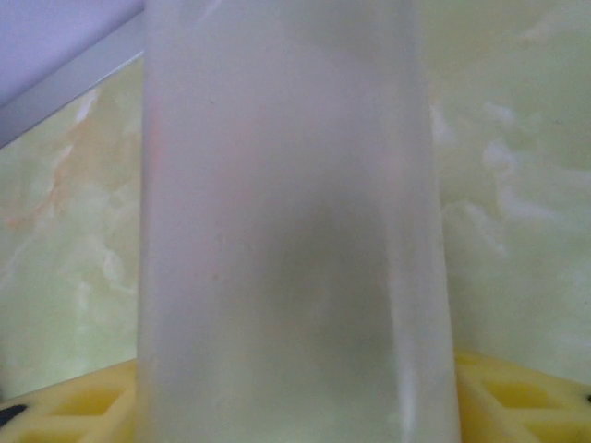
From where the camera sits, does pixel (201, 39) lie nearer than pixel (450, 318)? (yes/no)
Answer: Yes
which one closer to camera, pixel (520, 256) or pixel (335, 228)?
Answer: Closer: pixel (335, 228)
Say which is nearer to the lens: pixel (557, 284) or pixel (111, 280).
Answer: Pixel (557, 284) is the nearer one.
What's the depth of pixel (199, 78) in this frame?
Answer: 7.1 centimetres from the camera.
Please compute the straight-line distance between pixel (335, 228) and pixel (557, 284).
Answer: Straight line: 6.8 centimetres.
